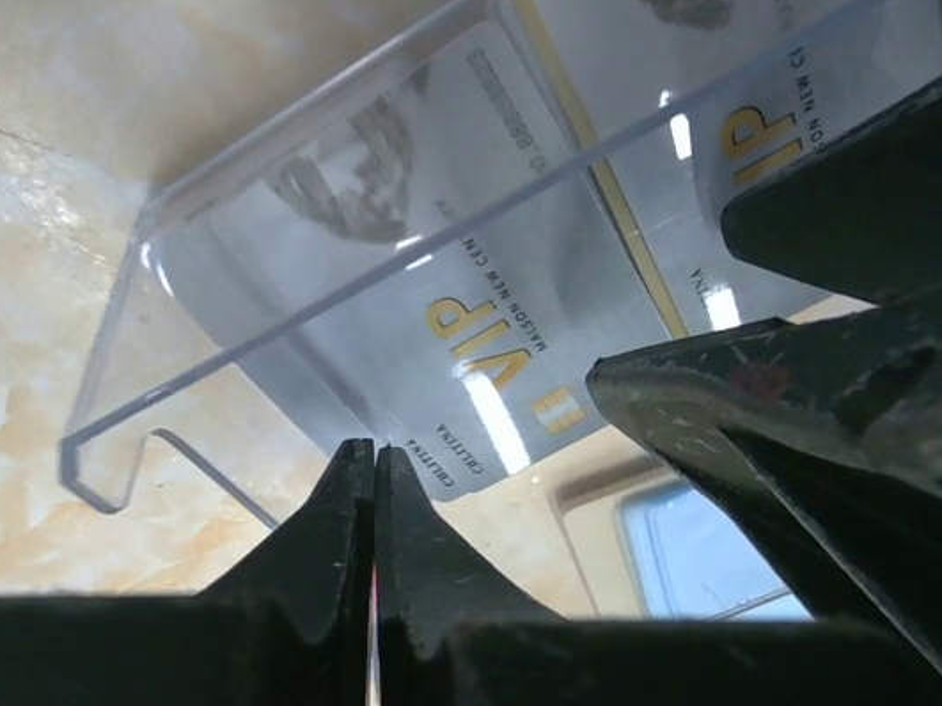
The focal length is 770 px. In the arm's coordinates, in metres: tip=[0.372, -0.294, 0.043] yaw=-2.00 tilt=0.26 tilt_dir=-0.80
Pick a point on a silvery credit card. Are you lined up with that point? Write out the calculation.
Silvery credit card: pixel (440, 366)
Where the gripper would land: (367, 428)
Gap right in the picture: about 0.014 m
Gap up in the picture: about 0.015 m
Picture right, in the arm's axes = (cos(yaw), sin(yaw)) = (cos(-2.00), sin(-2.00)) = (-0.416, -0.909)
Picture up, in the arm's axes = (-sin(yaw), cos(yaw)) = (0.909, -0.416)
Move = gap right * picture right + gap up * picture up = 0.014 * (-0.416, -0.909) + 0.015 * (0.909, -0.416) = (0.008, -0.019) m
Goal = tip + move = (0.372, -0.294) + (0.008, -0.019) = (0.380, -0.313) m
Distance to move = sqrt(0.008^2 + (-0.019)^2) = 0.021 m
Lined up (within 0.02 m)? 0.021 >= 0.02, so no
